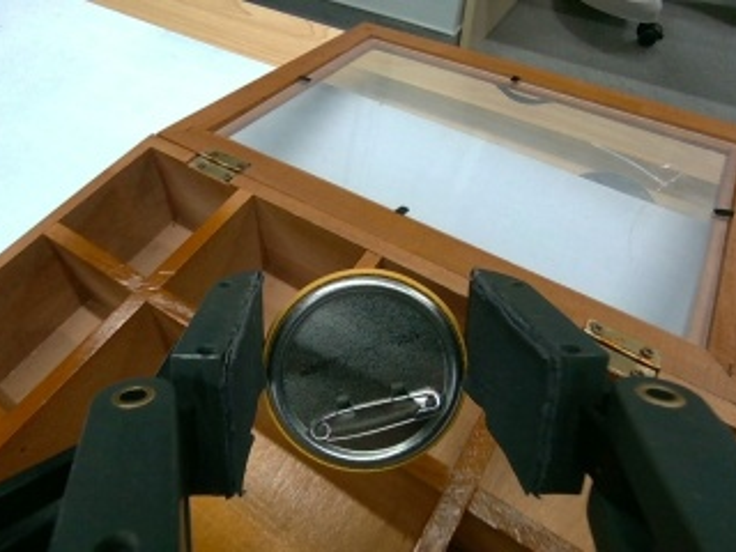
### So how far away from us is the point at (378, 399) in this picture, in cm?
9.3 centimetres

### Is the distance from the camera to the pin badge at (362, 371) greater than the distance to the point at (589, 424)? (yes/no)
yes

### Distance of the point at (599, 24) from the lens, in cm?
146.1 centimetres

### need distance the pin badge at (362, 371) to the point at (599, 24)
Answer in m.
1.677 metres

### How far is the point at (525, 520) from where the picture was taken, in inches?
5.4 inches

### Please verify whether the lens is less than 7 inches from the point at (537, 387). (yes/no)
yes

